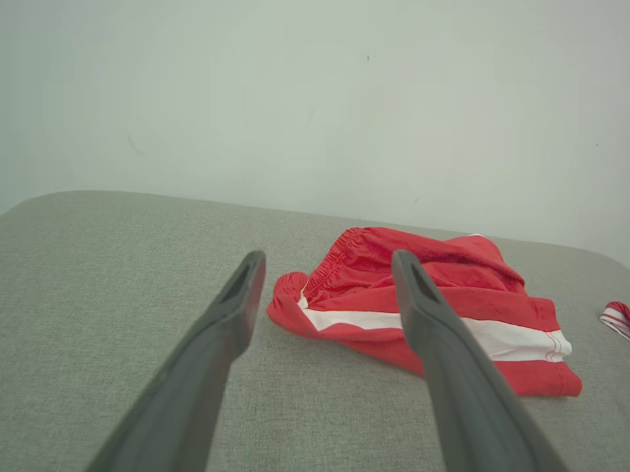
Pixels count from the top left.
**Question:** Guess how far point (197, 180) is from the lens. No need to be exact. Tell me briefly.
**Answer:** Close to 25 inches.

**Question:** Depth estimate for point (607, 288), please. No need to be exact. Tell me briefly.
**Answer:** Roughly 18 inches.

**Question:** nearer the camera? point (615, 189) or the garment at (483, 294)
Tell me briefly.
**Answer:** the garment at (483, 294)

**Question:** Work out how far point (58, 208) is from the camera's viewpoint. No need to be exact. Tell me briefly.
**Answer:** The camera is 16 inches from point (58, 208).

**Question:** Where along the depth axis is point (589, 379), counting from the camera? No need to be exact. Tell me briefly.
**Answer:** Its depth is about 11 inches.

**Question:** Work out whether point (587, 430) or point (448, 395) is the more distant one. Tell me briefly.
**Answer:** Point (587, 430).

